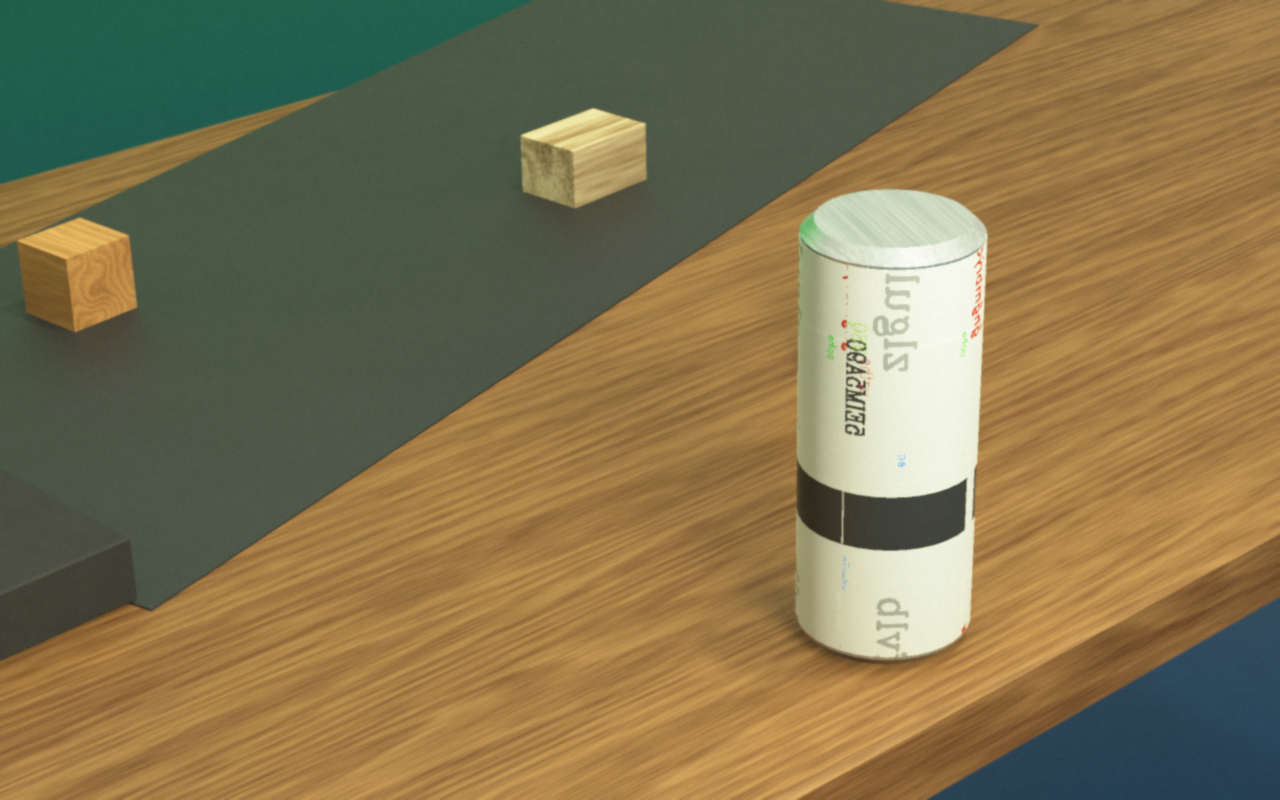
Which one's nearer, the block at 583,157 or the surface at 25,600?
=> surface at 25,600
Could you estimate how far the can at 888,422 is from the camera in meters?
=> 0.715
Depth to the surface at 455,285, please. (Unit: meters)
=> 1.019
